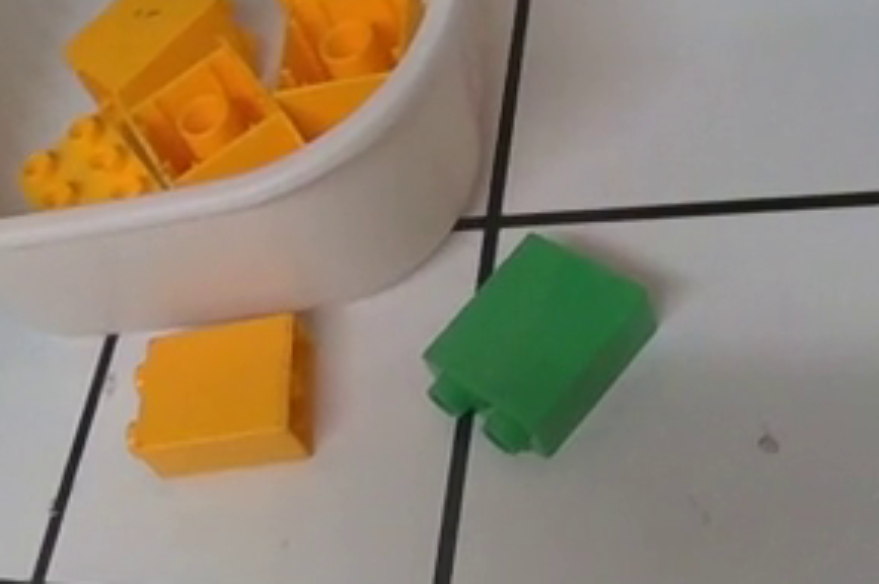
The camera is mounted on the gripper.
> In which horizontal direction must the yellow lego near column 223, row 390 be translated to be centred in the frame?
right
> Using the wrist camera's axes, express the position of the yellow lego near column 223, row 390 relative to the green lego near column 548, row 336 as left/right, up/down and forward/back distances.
left: 0.069 m, then down: 0.013 m, then forward: 0.025 m
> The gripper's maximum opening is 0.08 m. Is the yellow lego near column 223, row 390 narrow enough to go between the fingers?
yes
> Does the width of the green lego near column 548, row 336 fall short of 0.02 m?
no
